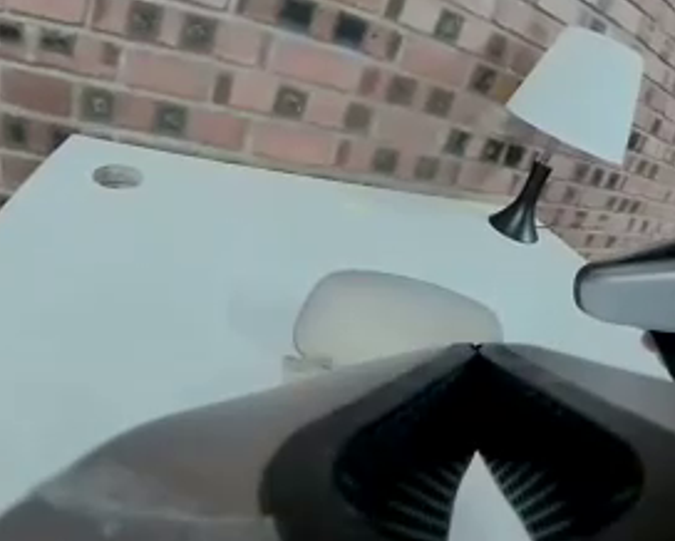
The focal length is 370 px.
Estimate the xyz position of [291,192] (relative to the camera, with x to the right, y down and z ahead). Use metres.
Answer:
(-0.066, -0.105, 0.530)

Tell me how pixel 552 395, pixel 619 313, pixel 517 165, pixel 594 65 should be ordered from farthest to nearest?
1. pixel 517 165
2. pixel 594 65
3. pixel 619 313
4. pixel 552 395

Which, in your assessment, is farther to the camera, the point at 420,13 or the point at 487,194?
the point at 487,194

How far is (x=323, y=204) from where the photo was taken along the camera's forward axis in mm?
527

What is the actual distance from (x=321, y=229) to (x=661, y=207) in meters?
1.08

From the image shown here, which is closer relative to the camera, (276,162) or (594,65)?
(594,65)

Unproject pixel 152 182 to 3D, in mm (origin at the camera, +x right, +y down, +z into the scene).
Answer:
(-225, -93, 450)

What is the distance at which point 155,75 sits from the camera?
1.477ft

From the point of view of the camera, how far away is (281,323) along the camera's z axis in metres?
0.34

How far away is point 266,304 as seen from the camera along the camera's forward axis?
357 millimetres

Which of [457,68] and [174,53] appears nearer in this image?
[174,53]

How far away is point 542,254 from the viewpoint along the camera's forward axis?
568 mm

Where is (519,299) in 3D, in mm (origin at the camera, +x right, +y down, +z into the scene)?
(228, 47, 454)

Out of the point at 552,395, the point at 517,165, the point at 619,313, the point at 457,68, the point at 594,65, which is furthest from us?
the point at 517,165

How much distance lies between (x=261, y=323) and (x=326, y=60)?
0.35 meters

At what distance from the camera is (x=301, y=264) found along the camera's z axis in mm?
415

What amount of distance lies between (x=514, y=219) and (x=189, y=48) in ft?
1.83

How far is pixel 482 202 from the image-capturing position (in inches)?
27.05

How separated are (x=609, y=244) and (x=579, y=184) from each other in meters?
0.31

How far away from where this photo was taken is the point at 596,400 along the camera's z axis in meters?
0.07

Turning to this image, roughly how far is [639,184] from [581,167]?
0.28m

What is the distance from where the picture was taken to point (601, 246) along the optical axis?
89.0 cm

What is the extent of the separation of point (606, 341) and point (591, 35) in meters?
0.43
